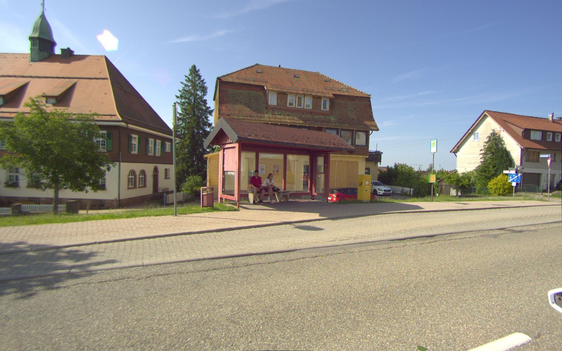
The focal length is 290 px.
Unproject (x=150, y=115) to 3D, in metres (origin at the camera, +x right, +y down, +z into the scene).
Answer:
(-16.77, -7.55, 36.44)

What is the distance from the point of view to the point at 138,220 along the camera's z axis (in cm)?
763

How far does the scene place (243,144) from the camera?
12.7m

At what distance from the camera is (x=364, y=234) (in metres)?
7.47

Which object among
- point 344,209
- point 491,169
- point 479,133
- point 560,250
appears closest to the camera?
point 560,250

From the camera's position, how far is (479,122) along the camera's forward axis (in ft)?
139

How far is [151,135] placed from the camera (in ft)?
113

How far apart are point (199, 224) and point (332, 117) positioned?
897 inches

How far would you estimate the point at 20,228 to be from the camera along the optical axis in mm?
6447

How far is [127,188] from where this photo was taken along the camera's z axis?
29.8m

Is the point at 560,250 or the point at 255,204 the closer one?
the point at 560,250

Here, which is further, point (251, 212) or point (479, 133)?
point (479, 133)

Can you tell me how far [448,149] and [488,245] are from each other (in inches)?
1826

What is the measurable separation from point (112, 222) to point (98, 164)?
68.9 ft

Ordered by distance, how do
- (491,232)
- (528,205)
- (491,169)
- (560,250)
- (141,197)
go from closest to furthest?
1. (560,250)
2. (491,232)
3. (528,205)
4. (141,197)
5. (491,169)

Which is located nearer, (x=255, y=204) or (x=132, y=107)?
(x=255, y=204)

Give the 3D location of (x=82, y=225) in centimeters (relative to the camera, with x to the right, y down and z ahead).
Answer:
(-487, 111, 701)

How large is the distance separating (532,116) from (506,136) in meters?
11.1

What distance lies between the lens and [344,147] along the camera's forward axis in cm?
1240

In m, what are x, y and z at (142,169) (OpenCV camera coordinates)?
(-16.01, -0.85, 32.74)

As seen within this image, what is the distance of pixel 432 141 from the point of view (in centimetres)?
1589

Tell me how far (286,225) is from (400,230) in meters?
3.23

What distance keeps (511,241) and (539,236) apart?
1.45m
